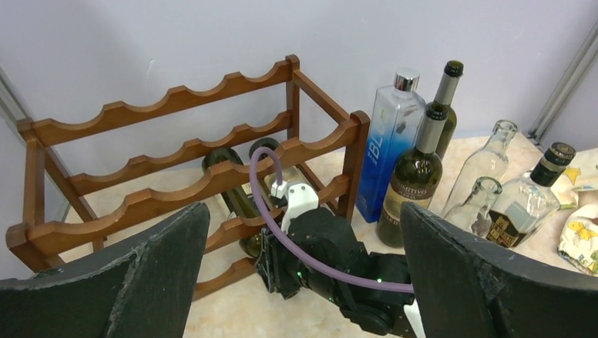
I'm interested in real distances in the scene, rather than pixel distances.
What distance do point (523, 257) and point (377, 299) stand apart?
27.3 cm

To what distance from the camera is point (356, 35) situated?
0.653 metres

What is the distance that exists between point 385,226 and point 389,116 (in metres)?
0.210

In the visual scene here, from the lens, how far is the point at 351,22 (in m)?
0.634

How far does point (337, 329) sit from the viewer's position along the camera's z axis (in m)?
0.519

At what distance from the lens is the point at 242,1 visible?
573 mm

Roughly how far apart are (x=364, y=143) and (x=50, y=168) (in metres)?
0.470

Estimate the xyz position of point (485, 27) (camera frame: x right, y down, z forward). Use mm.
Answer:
(390, -297, 684)

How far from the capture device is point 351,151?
1.701ft

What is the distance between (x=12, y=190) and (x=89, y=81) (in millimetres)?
239

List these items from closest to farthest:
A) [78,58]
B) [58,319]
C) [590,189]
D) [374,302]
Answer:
1. [58,319]
2. [374,302]
3. [78,58]
4. [590,189]

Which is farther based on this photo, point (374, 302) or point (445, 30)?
point (445, 30)

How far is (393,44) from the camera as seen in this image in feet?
2.228

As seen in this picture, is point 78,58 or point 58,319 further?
point 78,58

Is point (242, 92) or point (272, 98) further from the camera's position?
point (272, 98)

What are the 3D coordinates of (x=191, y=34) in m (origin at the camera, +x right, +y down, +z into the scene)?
(-0.193, -0.242, 0.596)

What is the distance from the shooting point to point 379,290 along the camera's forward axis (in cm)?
33.6

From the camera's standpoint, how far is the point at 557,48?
2.451 ft

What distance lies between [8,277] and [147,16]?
0.503 meters

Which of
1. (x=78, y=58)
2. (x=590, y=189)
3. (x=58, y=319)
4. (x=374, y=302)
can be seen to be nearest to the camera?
(x=58, y=319)

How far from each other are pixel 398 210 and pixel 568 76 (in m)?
0.622

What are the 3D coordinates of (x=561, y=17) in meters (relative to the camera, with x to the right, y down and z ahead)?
(0.562, -0.325, 0.695)

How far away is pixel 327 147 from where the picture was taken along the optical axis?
0.468 meters
